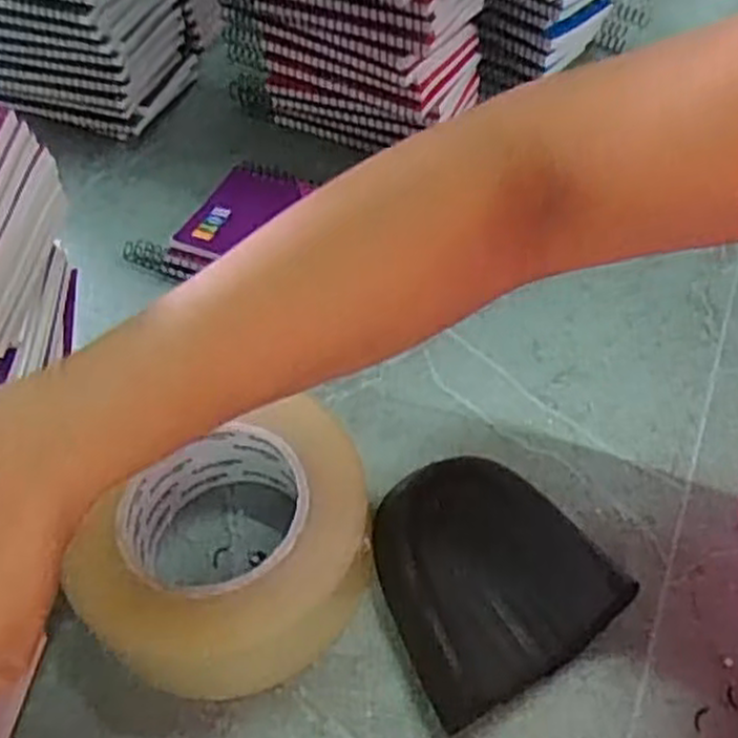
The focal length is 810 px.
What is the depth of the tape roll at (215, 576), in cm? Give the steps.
Edge pixels: (77, 616), (357, 452)
True size ≈ 14.6 cm
Size in the image = √((357 − 77)² + (616 − 452)²) = 324 px
Depth = focal length × true size / size in the image = 810 × 14.6 / 324 = 36.5 cm
